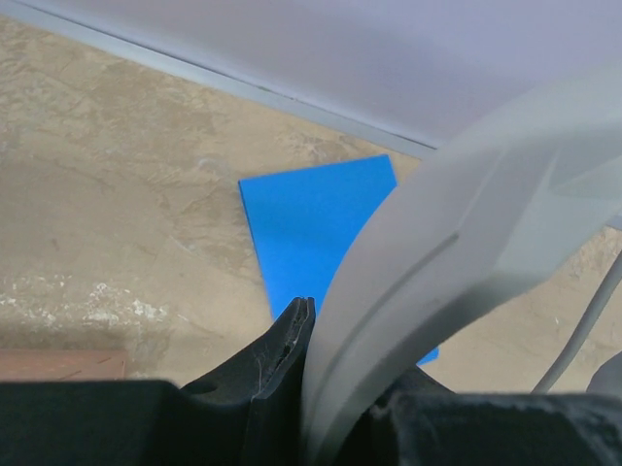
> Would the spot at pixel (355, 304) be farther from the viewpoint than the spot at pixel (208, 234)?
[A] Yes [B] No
[B]
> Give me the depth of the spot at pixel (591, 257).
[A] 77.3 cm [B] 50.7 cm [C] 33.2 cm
[B]
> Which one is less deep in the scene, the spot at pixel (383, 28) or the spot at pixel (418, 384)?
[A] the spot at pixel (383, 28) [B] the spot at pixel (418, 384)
[B]
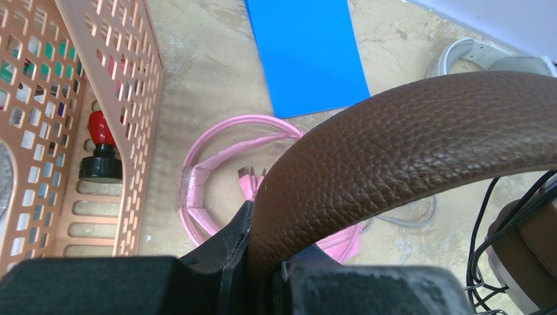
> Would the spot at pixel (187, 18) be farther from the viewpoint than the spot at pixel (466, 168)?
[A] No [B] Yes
[B]
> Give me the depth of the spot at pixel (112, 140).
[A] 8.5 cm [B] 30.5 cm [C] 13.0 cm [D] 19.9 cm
[B]
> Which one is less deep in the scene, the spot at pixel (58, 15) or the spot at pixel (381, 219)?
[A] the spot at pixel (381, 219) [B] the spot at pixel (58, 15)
[B]
